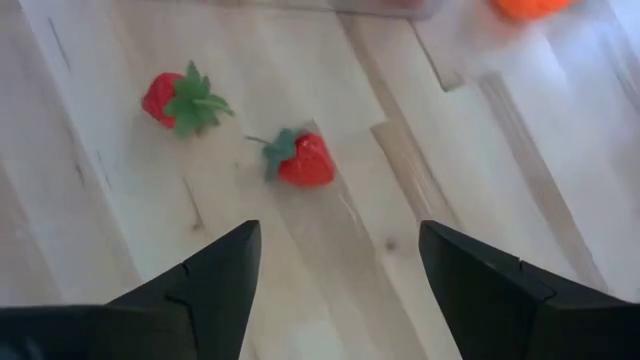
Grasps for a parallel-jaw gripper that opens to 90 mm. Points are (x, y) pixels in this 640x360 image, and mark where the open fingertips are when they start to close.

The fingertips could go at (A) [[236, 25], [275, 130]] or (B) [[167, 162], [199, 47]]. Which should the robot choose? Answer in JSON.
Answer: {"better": "B", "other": "misses"}

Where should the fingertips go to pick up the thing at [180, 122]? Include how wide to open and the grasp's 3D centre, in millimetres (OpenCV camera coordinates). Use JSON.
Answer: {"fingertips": [[166, 68], [207, 138]], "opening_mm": 49, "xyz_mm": [-79, -45, 192]}

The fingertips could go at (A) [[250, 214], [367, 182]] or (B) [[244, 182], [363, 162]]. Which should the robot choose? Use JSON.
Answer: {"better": "B", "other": "slips"}

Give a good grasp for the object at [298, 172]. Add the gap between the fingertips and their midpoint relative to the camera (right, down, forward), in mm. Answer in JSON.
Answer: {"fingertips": [[263, 148], [350, 181]], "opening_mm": 56, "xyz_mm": [-8, -9, 197]}

